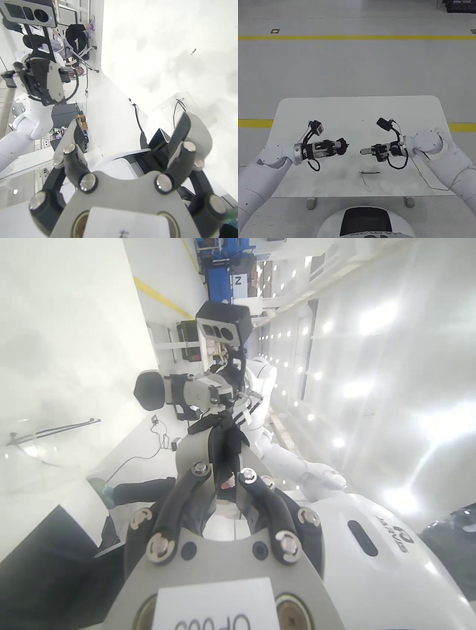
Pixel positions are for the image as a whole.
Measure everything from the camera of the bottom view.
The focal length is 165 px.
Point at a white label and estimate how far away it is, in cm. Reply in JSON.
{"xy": [214, 603], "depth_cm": 4.5}
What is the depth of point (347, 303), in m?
4.371
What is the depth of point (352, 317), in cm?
432.6
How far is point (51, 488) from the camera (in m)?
0.244
